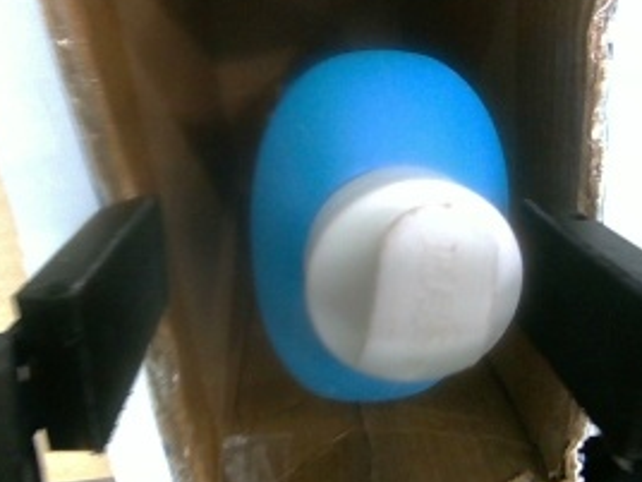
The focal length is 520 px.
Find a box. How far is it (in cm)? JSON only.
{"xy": [166, 53], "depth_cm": 15.5}
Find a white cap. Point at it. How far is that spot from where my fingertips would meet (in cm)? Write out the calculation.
Where the fingertips would meet: at (329, 248), depth ≈ 11.4 cm
White cap: at (413, 255), depth ≈ 6.8 cm
Ahead = object depth − fingertip depth = 6.8 − 11.4 = -4.6 cm
Right of the fingertips ≈ 0.7 cm
Down from the fingertips ≈ -0.2 cm
Distance = √(ahead² + right² + down²) = √((-4.6)² + 0.7² + (-0.2)²) = 4.7 cm
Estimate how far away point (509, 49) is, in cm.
12.8
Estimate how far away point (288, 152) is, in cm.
9.7
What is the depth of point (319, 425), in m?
0.16
